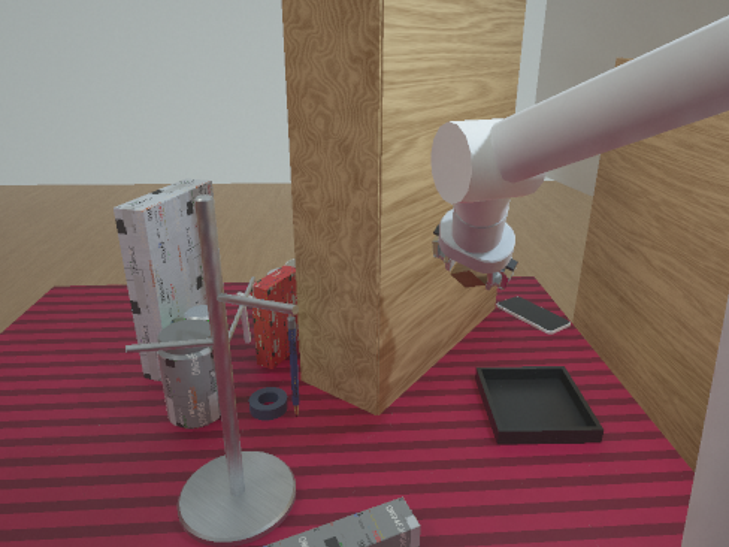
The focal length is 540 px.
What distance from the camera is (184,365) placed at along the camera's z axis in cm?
77.3

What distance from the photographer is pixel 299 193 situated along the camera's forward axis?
0.790m

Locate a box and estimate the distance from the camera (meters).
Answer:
(162, 260), 0.861 meters

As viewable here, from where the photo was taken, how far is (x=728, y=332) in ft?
1.140

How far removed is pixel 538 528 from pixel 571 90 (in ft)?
1.706

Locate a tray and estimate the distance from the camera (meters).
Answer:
(537,405), 0.863 meters

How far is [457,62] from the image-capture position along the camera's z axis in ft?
2.559

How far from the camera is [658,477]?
72.8 cm

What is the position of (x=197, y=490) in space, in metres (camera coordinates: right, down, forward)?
(-0.210, 0.274, 0.697)

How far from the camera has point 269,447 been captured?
2.581 ft

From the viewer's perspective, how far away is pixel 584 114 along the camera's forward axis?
37.4cm

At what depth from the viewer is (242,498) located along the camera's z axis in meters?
0.685

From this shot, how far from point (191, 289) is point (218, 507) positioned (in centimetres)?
40.0

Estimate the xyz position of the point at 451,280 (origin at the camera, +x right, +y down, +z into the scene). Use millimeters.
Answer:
(155, 11, 951)
